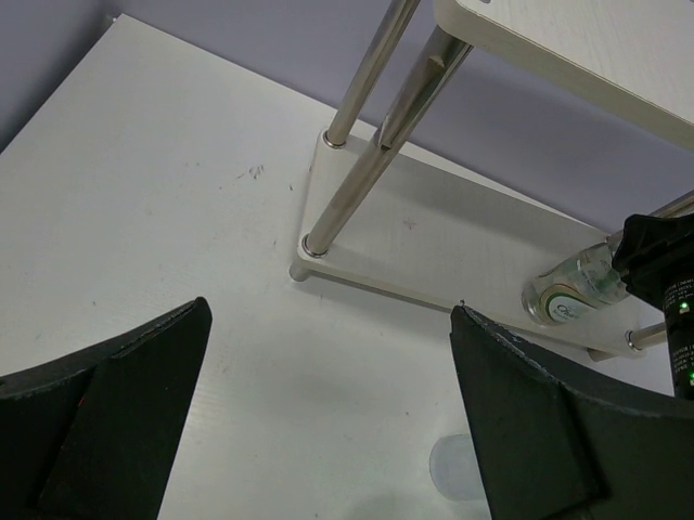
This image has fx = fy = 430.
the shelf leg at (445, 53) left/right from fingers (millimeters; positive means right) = +61
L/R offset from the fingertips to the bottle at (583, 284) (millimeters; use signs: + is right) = +277
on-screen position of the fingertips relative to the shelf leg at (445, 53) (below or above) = below
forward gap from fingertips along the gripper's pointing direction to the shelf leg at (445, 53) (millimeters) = 168
